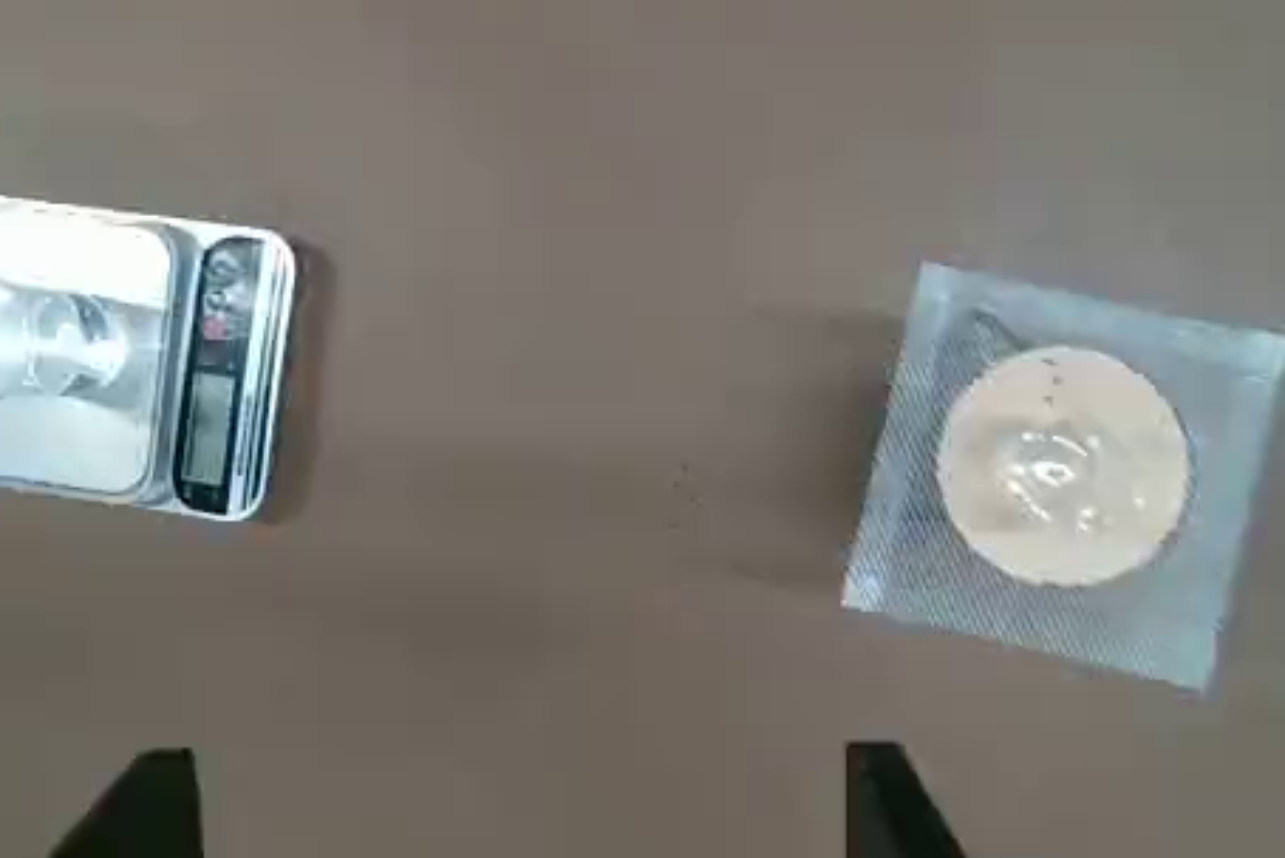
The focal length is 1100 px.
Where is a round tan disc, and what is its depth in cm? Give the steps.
Location: (1062, 468)
Opposite edges: (938, 467), (1190, 467)
Size in pixels = 1190 − 938 = 252 px
Physical size ≈ 8.5 cm
Distance = focal length × physical size ÷ size in pixels = 1100 × 8.5 ÷ 252 = 37.1 cm
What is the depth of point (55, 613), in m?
0.589
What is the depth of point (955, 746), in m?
0.505
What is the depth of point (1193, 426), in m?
0.376
